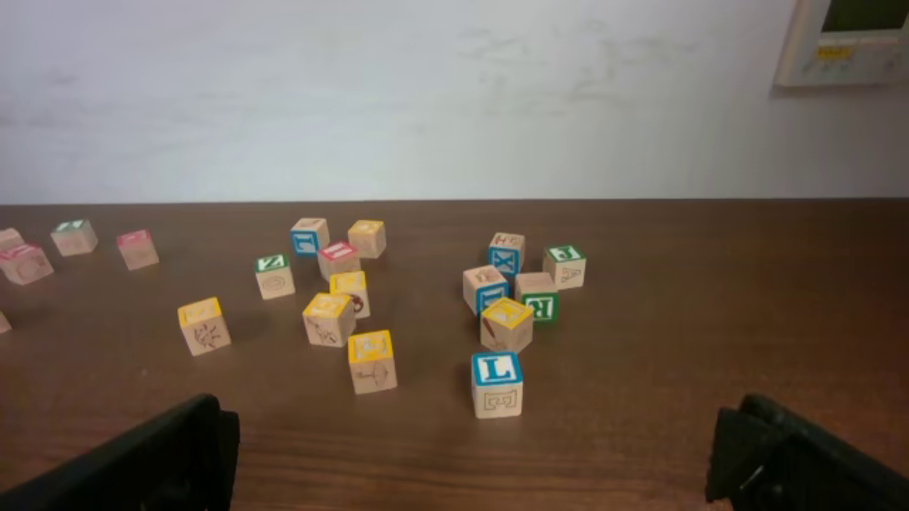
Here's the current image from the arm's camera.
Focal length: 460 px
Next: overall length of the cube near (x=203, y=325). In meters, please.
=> roughly 0.043 m
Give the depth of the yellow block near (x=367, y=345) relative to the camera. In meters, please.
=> roughly 0.332 m
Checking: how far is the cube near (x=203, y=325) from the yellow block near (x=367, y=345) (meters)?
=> roughly 0.147 m
